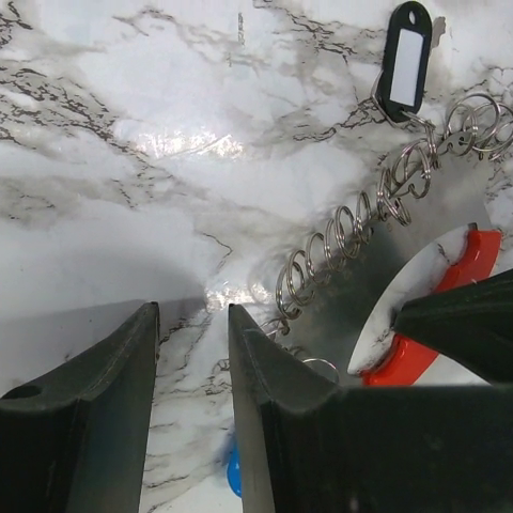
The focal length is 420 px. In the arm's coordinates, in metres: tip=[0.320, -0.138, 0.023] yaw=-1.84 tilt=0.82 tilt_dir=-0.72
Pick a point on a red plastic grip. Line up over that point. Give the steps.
Red plastic grip: at (407, 360)
Spot straight below the gripper: (182, 307)
Gap right in the picture: about 0.115 m
Gap up in the picture: about -0.039 m
Picture right, in the arm's axes = (cos(yaw), sin(yaw)) = (cos(-1.84), sin(-1.84)) = (-0.266, -0.964)
Picture up, in the arm's axes = (-sin(yaw), cos(yaw)) = (0.964, -0.266)
Move = gap right * picture right + gap up * picture up = 0.115 * (-0.266, -0.964) + (-0.039) * (0.964, -0.266) = (-0.068, -0.100) m
Target = tip + move = (0.320, -0.138) + (-0.068, -0.100) = (0.252, -0.238) m
Length of the move = sqrt((-0.068)^2 + (-0.100)^2) = 0.121 m
Lined up to begin with (within 0.02 m)? 0.121 >= 0.02, so no
